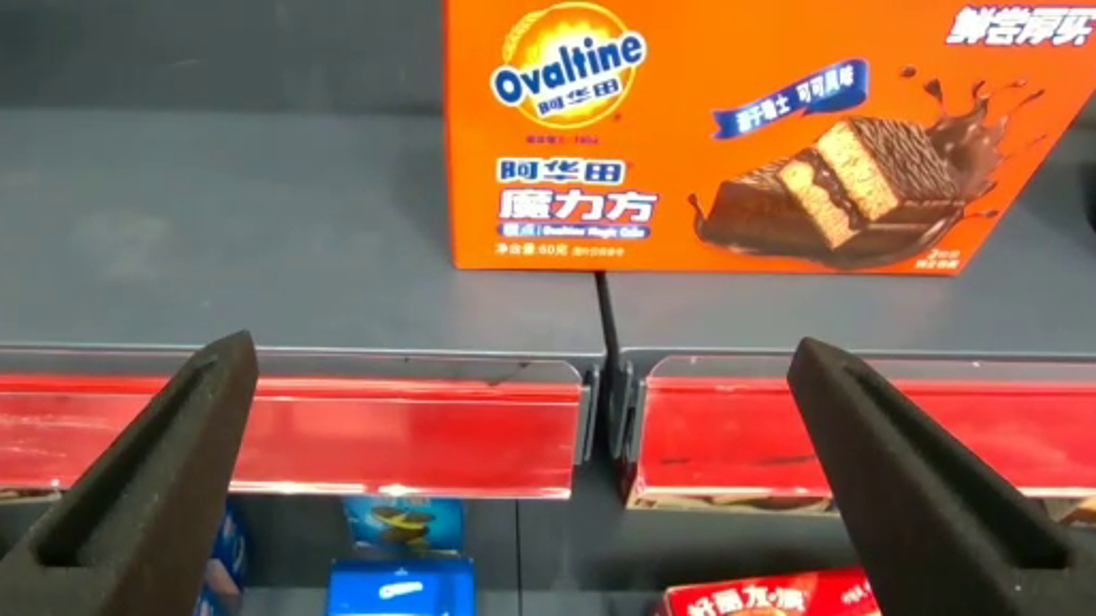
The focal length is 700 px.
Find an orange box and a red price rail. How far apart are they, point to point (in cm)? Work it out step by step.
Orange box: at (760, 135), depth ≈ 19.9 cm
Red price rail: at (397, 423), depth ≈ 22.1 cm
Difference in the image plane ≈ 13.5 cm
Depth difference = 22.1 − 19.9 = 2.2 cm
Total distance = √(difference in the image plane² + depth difference²) = √(13.5² + 2.2²) = 13.7 cm
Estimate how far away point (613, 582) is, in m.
0.602
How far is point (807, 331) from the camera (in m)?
0.223
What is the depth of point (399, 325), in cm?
22.6
